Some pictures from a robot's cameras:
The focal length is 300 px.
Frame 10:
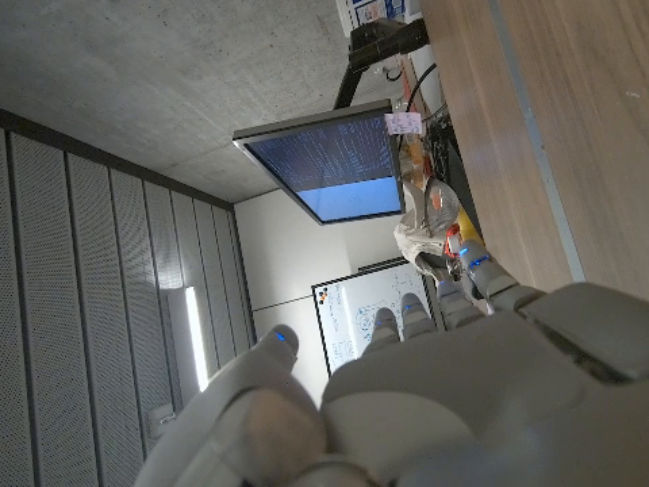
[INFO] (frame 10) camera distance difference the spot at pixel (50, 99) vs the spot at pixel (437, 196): 0.67 meters
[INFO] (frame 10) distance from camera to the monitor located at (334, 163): 0.84 meters
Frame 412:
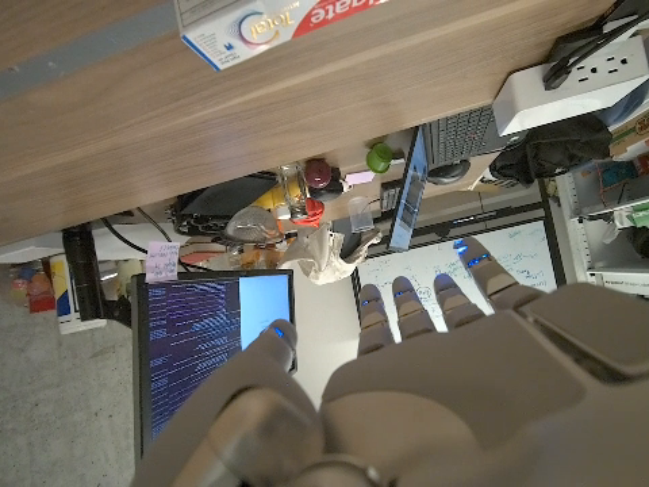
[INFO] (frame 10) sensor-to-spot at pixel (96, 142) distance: 1.65 meters
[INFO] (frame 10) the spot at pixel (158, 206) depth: 1.98 meters
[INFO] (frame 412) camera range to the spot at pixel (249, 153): 0.42 meters
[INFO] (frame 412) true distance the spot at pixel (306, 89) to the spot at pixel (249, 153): 0.14 meters
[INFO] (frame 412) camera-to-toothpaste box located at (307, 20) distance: 0.20 meters
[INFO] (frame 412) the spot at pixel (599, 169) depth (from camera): 1.62 meters
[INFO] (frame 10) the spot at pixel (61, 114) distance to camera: 1.43 meters
